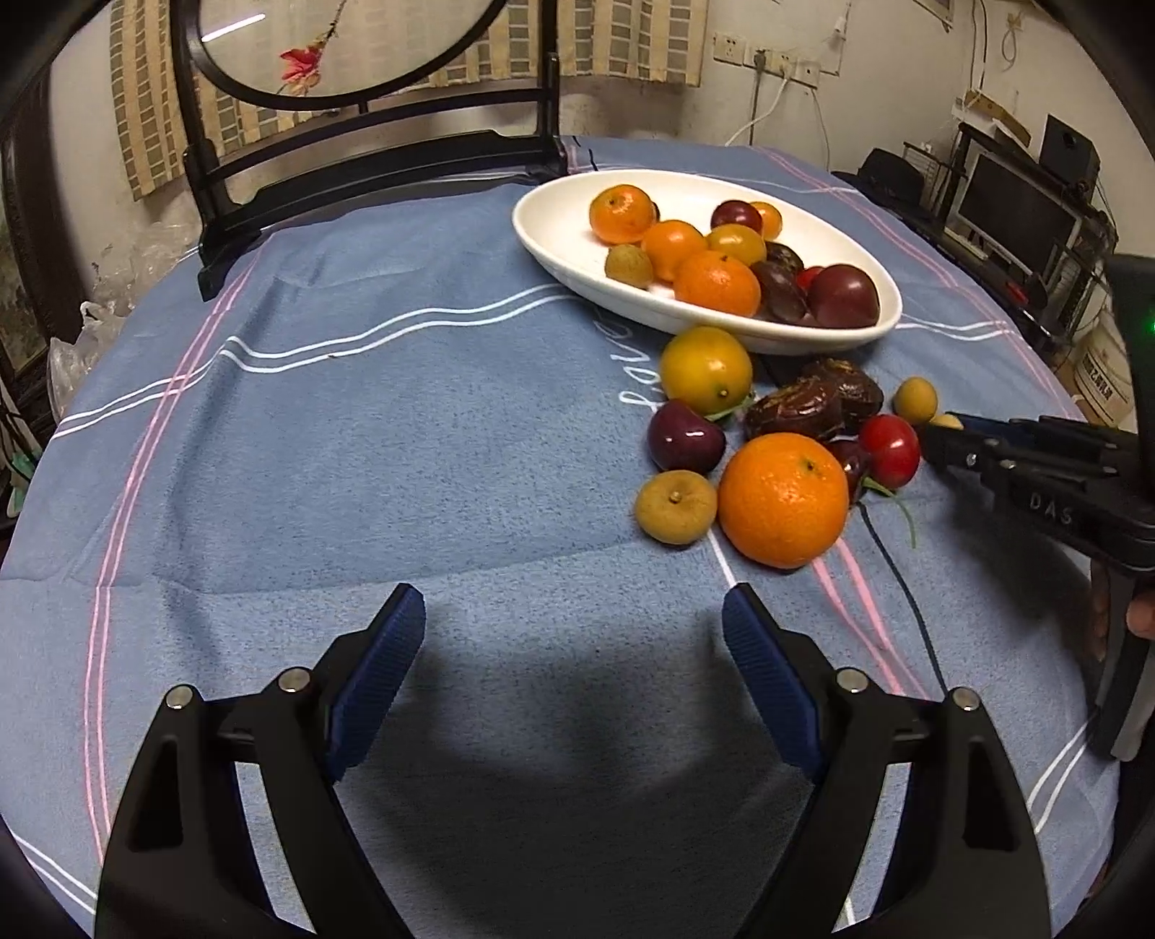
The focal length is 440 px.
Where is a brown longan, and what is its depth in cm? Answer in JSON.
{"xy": [675, 505], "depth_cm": 13.4}
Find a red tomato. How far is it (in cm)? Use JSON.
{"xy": [891, 448], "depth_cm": 14.7}
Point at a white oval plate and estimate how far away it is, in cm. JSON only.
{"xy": [564, 231], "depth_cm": 26.9}
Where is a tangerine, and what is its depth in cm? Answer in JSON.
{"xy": [782, 490], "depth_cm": 12.0}
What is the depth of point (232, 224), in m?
0.287
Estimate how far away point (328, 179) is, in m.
0.302
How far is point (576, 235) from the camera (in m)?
0.272
